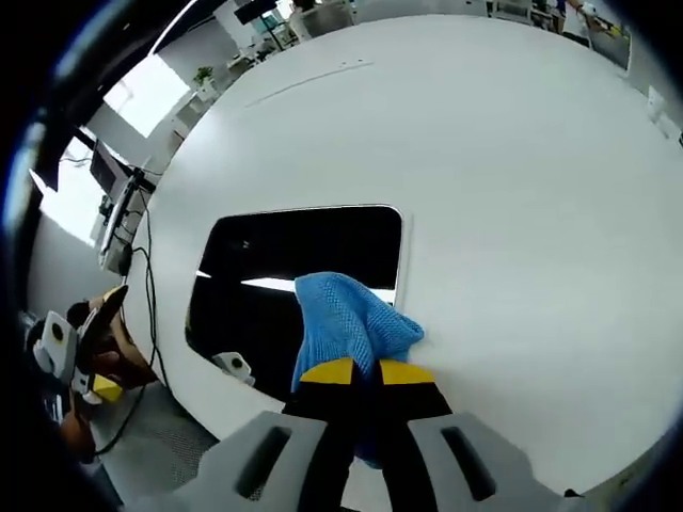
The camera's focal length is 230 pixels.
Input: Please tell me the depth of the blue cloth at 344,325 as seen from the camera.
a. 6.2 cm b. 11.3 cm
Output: b
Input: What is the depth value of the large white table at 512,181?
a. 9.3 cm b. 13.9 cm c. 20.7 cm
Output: b
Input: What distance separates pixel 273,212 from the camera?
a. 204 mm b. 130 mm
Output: a
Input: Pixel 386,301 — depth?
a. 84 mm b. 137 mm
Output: b
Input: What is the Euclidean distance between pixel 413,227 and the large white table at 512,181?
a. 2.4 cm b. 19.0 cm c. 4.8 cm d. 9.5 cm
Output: d
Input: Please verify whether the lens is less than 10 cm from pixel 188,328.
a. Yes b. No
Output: b
